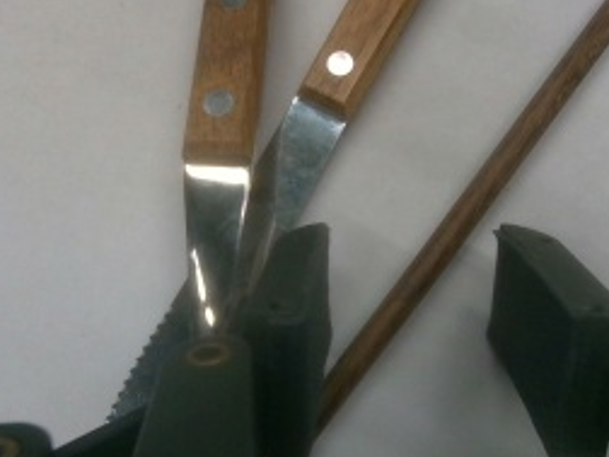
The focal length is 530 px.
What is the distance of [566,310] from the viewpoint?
62mm

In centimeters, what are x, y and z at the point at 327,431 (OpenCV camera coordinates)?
(0.5, 4.1, 10.4)

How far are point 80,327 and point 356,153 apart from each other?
7.0 cm

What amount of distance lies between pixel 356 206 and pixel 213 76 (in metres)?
0.04

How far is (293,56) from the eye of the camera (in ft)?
0.42

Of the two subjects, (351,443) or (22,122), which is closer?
(351,443)

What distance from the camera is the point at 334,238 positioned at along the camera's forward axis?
11.4 cm

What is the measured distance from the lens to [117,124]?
0.419 feet

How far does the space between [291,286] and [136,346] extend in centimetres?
5.0

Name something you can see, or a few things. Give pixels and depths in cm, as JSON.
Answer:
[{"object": "thin dark brown wooden stick", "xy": [494, 182], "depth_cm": 11.3}]

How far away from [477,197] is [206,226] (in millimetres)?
58

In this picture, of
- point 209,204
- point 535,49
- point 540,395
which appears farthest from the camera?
point 535,49

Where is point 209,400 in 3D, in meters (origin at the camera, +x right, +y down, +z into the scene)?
(-0.011, 0.020, 0.062)

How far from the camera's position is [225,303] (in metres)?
0.10

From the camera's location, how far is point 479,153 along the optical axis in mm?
116

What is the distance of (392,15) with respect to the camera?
0.380ft

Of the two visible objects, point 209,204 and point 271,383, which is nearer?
point 271,383

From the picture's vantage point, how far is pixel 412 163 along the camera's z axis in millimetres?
117
